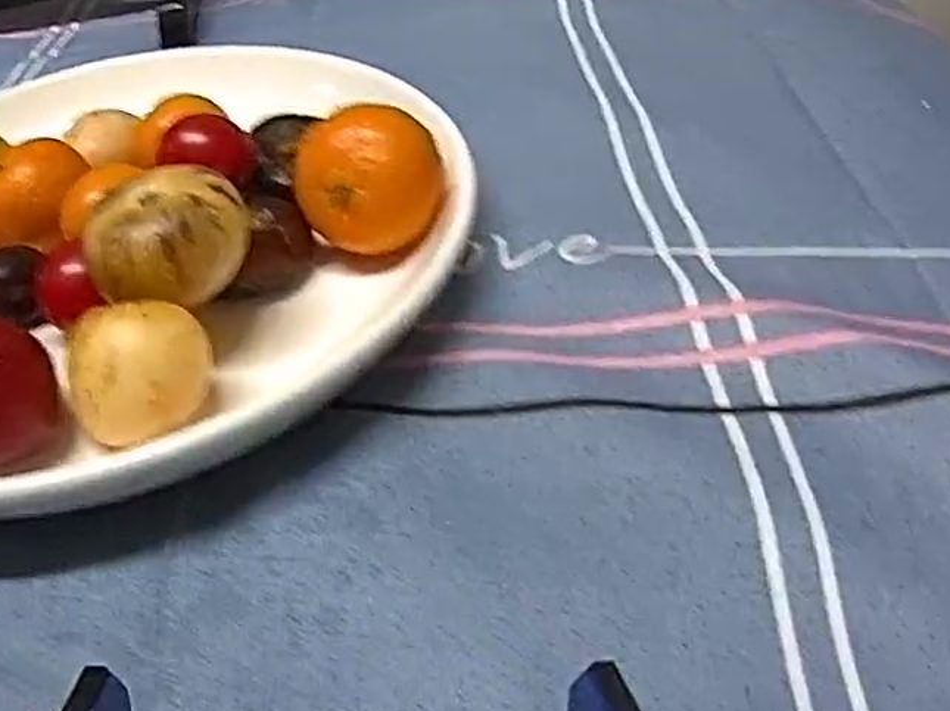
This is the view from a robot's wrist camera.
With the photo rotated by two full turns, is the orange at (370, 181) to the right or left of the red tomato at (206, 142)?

right

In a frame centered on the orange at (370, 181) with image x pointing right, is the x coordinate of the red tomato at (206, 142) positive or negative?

negative

